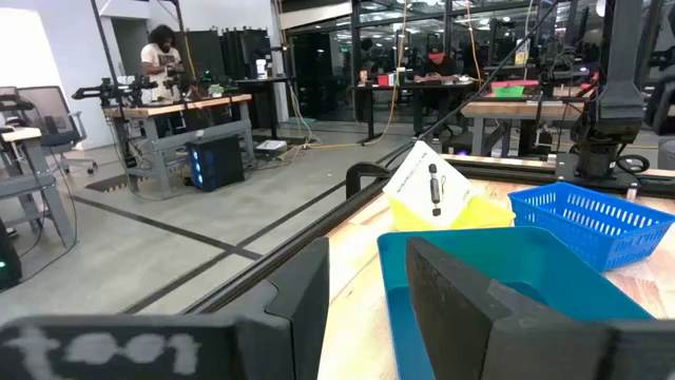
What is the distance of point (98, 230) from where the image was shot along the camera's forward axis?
2.570 meters

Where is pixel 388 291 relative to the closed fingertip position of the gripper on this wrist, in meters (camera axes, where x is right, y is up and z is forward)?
(0.045, -0.094, 0.283)

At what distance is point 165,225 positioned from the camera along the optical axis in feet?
8.445

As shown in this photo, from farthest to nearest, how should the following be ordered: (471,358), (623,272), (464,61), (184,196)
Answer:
(464,61) → (184,196) → (623,272) → (471,358)

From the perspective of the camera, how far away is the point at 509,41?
11.495 ft

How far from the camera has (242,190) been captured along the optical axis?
3219 millimetres

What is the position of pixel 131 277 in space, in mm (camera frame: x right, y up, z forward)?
(-1182, -475, 1915)

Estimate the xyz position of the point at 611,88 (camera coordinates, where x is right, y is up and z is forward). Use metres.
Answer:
(0.460, 0.178, 0.573)

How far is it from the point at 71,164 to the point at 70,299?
8.292 ft

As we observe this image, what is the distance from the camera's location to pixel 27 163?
2.195 metres

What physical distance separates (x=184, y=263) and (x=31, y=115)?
1747mm

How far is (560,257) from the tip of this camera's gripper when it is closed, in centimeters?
31.4

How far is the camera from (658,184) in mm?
599

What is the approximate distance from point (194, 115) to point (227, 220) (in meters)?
1.293

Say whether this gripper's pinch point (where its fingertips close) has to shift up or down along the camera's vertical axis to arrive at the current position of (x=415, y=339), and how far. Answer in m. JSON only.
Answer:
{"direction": "down", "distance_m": 0.121}

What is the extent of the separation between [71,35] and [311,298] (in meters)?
4.962

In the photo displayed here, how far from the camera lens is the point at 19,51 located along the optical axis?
10.935 ft

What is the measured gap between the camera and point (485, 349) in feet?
0.205

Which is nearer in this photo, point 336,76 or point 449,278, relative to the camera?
point 449,278

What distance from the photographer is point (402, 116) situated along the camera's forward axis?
468.9cm

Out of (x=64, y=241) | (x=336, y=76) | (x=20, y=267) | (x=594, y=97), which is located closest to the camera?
(x=594, y=97)

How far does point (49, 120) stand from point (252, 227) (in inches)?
72.57

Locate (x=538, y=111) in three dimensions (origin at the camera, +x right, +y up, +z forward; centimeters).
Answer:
(95.7, 39.4, 163.8)

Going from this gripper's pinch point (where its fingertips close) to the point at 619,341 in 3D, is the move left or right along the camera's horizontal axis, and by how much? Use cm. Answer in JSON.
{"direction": "right", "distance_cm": 2.1}

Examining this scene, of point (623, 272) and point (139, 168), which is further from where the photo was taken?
point (139, 168)

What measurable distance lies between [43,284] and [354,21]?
3.955 metres

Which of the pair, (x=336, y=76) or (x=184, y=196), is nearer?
(x=184, y=196)
